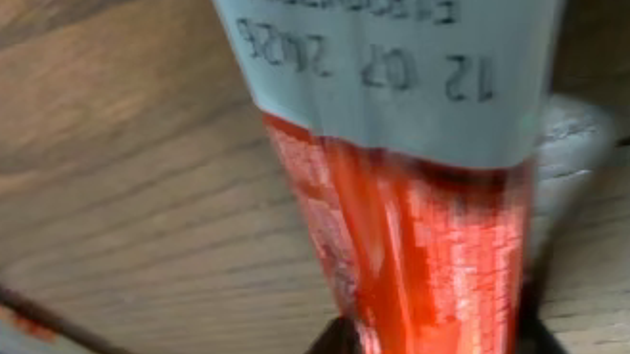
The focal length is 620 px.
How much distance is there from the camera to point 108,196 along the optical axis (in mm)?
113

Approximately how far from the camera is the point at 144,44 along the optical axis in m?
0.08

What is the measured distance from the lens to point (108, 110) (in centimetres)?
9.2

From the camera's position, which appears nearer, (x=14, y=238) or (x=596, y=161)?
(x=596, y=161)

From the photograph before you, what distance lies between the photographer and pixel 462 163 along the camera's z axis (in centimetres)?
5.6

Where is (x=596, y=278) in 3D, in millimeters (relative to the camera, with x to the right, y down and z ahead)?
(37, 14, 77)

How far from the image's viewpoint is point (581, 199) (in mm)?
67

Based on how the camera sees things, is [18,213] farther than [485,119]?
Yes

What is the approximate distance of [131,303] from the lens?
150mm

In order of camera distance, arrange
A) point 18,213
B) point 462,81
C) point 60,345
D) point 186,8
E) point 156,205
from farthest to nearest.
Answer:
point 60,345, point 18,213, point 156,205, point 186,8, point 462,81

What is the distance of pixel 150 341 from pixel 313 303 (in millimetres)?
68

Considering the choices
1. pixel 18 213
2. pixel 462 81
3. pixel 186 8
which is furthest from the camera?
pixel 18 213

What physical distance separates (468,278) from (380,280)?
0.037 ft

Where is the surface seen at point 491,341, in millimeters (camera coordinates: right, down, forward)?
(23, 21, 78)

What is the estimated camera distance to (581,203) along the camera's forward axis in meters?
0.07

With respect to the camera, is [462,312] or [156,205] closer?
[462,312]

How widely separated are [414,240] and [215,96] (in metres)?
0.03

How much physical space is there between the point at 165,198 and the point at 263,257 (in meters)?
0.02

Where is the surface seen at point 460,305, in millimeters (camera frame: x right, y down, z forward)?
(17, 15, 72)

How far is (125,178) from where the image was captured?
10.5 centimetres

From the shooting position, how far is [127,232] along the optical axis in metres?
0.12

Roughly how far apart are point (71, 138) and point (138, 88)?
0.075 feet
